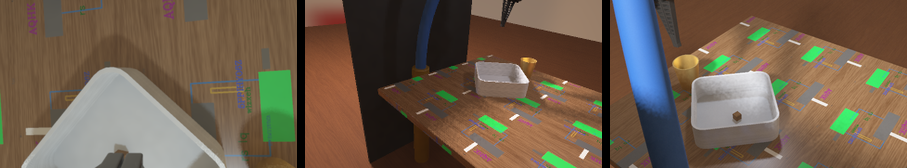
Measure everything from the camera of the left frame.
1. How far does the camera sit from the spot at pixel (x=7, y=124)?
Around 44.6 centimeters
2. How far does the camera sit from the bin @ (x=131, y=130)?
Around 38.5 centimeters
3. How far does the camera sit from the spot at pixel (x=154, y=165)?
Around 37.9 centimeters
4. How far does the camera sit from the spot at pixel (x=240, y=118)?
Around 34.6 centimeters
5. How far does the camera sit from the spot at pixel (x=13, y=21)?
Around 43.3 centimeters
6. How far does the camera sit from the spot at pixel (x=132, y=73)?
Around 33.6 centimeters
